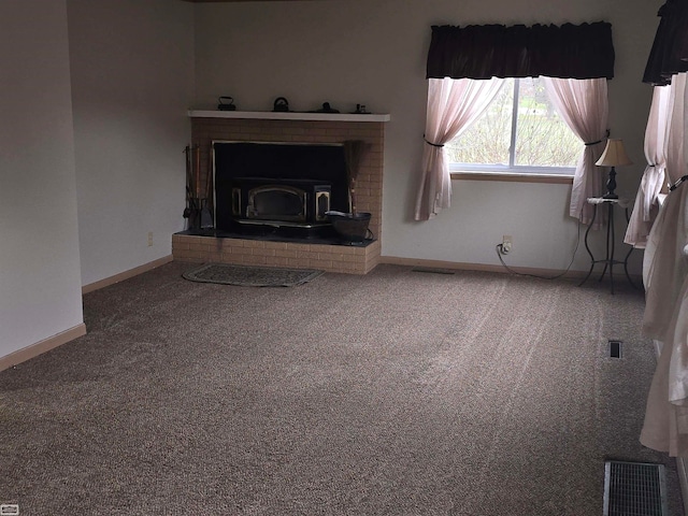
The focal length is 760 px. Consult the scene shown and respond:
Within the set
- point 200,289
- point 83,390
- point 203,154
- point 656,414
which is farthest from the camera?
point 203,154

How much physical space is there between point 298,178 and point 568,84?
94.3 inches

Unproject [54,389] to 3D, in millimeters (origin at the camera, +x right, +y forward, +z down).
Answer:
(-1396, 3676, 635)

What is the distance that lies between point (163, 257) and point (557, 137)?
11.5 feet

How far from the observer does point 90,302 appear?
533cm

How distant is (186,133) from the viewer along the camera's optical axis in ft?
22.7

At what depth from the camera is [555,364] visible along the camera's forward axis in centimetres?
416

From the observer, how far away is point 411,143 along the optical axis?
657 cm

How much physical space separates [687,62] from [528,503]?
6.56ft

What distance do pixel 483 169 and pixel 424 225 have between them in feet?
2.28

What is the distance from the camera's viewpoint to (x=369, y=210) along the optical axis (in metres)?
6.74

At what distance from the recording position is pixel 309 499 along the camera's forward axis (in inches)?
105

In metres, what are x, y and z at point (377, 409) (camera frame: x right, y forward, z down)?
(0.16, 3.50, 0.69)

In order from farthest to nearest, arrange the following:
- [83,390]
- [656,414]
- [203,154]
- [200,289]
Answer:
[203,154], [200,289], [83,390], [656,414]

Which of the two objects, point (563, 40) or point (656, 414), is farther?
point (563, 40)

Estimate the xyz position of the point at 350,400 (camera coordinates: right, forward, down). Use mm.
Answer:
(33, 3598, 672)

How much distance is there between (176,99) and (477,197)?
277cm

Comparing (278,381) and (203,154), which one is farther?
(203,154)

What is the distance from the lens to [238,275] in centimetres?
618

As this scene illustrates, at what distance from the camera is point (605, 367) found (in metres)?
4.14

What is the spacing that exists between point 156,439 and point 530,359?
2130 mm

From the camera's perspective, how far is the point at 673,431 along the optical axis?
7.61 feet

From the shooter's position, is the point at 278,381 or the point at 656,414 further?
the point at 278,381
